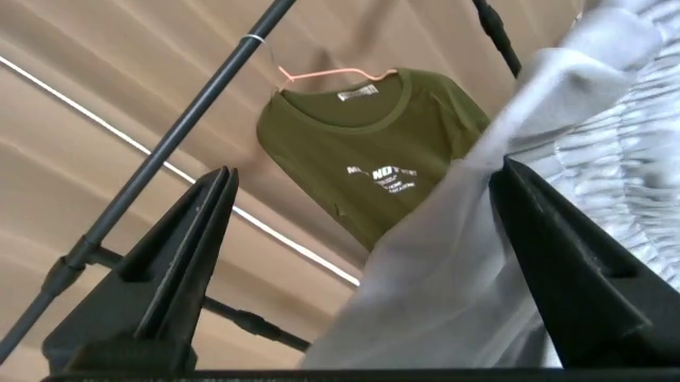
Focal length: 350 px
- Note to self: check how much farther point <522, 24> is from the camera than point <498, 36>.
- roughly 33.9 centimeters
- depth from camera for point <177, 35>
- roughly 53.1 centimeters
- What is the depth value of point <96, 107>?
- roughly 50.9 centimeters
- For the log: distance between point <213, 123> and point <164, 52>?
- roughly 13.0 centimeters
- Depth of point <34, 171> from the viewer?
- roughly 48.9 centimeters
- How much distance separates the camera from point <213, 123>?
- roughly 60.0 centimeters
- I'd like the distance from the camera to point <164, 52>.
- roughly 52.9 centimeters
